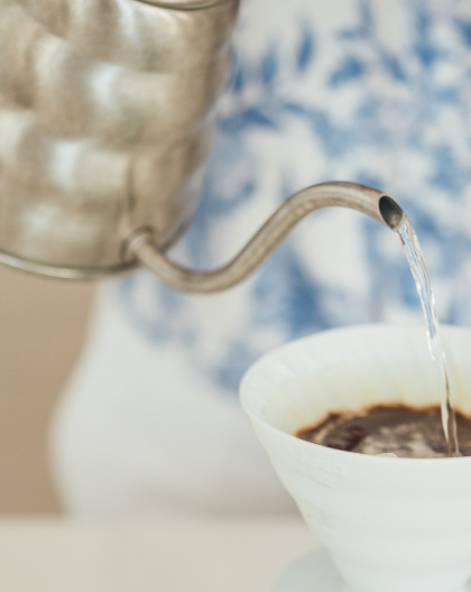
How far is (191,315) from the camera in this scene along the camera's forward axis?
0.84 meters

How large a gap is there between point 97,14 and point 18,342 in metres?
1.51

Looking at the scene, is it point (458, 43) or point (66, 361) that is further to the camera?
point (66, 361)

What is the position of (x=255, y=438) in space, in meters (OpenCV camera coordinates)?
(0.02, 0.12, 0.83)

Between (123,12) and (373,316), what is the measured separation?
412 mm

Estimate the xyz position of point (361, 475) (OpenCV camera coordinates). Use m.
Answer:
(0.04, 0.06, 0.36)

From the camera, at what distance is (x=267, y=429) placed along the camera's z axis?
1.27ft

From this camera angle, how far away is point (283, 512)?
34.9 inches

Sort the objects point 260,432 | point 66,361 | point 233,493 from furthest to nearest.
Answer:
point 66,361
point 233,493
point 260,432

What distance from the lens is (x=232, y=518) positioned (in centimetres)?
89

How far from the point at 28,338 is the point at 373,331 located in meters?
1.53

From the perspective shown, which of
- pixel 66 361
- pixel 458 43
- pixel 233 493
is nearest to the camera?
pixel 458 43

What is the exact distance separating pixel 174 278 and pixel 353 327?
0.45 feet

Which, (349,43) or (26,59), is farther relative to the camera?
(349,43)

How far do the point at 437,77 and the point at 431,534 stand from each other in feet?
1.46

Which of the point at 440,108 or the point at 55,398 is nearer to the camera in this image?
the point at 440,108

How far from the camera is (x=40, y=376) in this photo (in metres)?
1.95

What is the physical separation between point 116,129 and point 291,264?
12.8 inches

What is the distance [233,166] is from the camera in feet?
2.64

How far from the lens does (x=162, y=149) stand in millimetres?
546

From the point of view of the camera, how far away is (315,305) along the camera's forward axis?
32.5 inches

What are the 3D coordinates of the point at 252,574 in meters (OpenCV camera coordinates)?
(0.01, 0.19, 0.70)

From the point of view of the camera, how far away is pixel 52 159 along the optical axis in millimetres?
522
